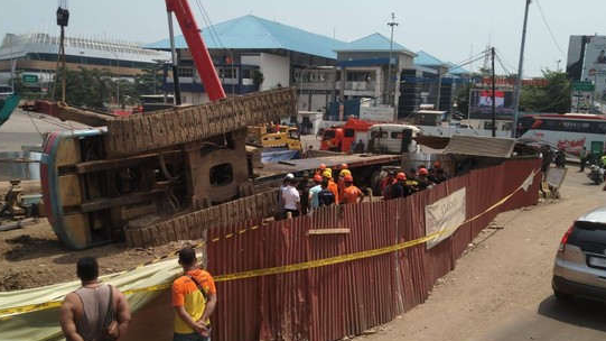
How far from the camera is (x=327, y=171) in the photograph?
11.3 meters

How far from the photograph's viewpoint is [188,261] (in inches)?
173

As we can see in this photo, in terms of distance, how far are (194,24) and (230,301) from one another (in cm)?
1331

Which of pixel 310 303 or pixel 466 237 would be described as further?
pixel 466 237

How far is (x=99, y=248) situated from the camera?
9.18 meters

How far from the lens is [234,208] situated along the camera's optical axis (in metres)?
10.2

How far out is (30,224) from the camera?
11.5m

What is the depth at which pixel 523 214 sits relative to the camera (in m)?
14.8

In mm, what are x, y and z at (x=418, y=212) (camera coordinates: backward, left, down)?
(-7767, -1802, 657)

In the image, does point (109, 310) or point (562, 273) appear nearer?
point (109, 310)

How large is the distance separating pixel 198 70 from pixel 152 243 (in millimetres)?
9098

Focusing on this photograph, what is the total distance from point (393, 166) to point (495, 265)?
7.12 m

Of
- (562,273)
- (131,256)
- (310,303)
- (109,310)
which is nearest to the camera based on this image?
(109,310)

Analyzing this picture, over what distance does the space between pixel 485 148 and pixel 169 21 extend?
1205cm

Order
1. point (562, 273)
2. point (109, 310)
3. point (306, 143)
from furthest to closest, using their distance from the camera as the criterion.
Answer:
point (306, 143) → point (562, 273) → point (109, 310)

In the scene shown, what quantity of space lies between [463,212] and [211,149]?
538 centimetres

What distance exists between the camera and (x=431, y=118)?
50.9 metres

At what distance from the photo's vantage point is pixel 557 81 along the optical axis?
66.9m

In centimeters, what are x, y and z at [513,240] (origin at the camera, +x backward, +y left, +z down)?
(-1159, -491, 163)

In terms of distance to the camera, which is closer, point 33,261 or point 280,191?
point 33,261

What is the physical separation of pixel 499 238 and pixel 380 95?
181 ft

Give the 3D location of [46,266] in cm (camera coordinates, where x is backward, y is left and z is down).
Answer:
(-806, 420, 157)

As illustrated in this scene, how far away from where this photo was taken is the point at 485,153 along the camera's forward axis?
16.0m
